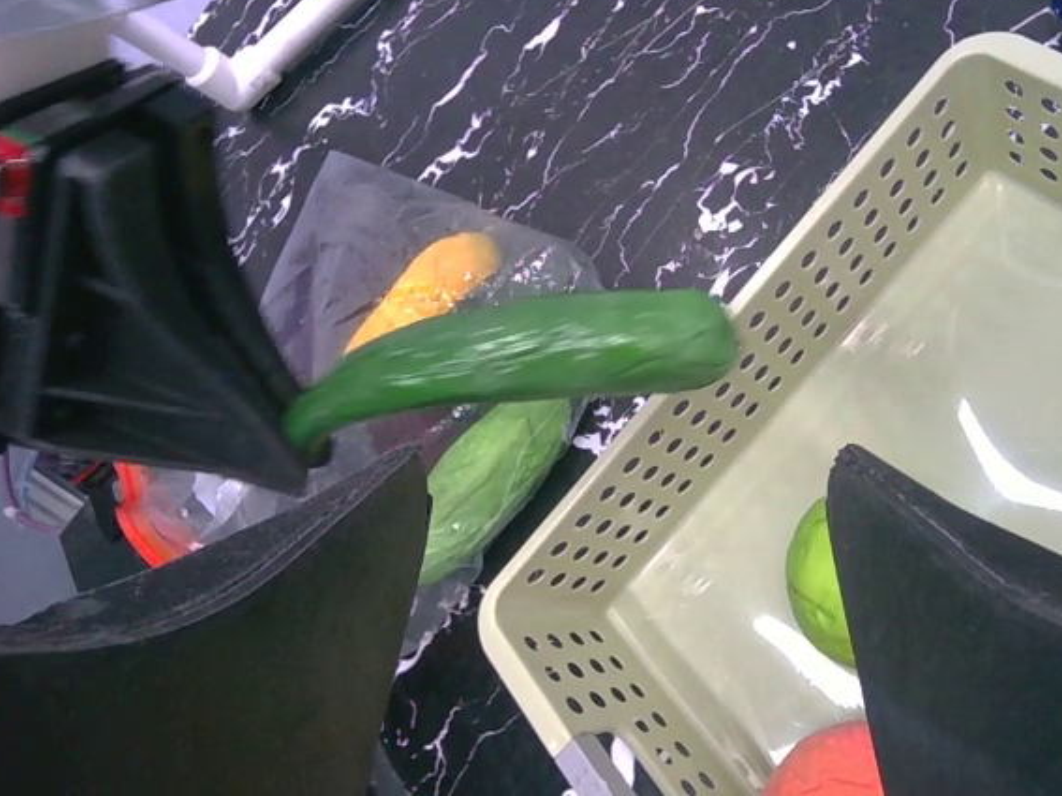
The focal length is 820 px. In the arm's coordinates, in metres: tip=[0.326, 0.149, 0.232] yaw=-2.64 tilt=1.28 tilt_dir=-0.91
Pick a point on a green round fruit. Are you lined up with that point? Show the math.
Green round fruit: at (808, 562)
Going straight down, the gripper lands at: (865, 571)
Error right in the image ≈ -0.008 m
Error up in the image ≈ -0.002 m
Image right, in the arm's axes = (cos(yaw), sin(yaw)) = (cos(-2.64), sin(-2.64)) = (-0.877, -0.481)
Image up, in the arm's axes = (-sin(yaw), cos(yaw)) = (0.481, -0.877)
Move = error right · image right + error up · image up = -0.008 · (-0.877, -0.481) + (-0.002) · (0.481, -0.877) = (0.006, 0.006) m
Target = tip + move = (0.326, 0.149) + (0.006, 0.006) = (0.332, 0.155) m
Distance to move = √(0.006² + 0.006²) = 0.008 m
Lined up (within 0.02 m)? 0.008 < 0.02, so yes
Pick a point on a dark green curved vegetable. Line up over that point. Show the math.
Dark green curved vegetable: at (620, 341)
Going straight down, the gripper lands at: (865, 571)
Error right in the image ≈ -0.028 m
Error up in the image ≈ 0.046 m
Image right, in the arm's axes = (cos(yaw), sin(yaw)) = (cos(-2.64), sin(-2.64)) = (-0.877, -0.481)
Image up, in the arm's axes = (-sin(yaw), cos(yaw)) = (0.481, -0.877)
Move = error right · image right + error up · image up = -0.028 · (-0.877, -0.481) + 0.046 · (0.481, -0.877) = (0.047, -0.027) m
Target = tip + move = (0.326, 0.149) + (0.047, -0.027) = (0.373, 0.122) m
Distance to move = √(0.047² + (-0.027)²) = 0.054 m
Lined up before moving (within 0.02 m)? 0.054 ≥ 0.02, so no
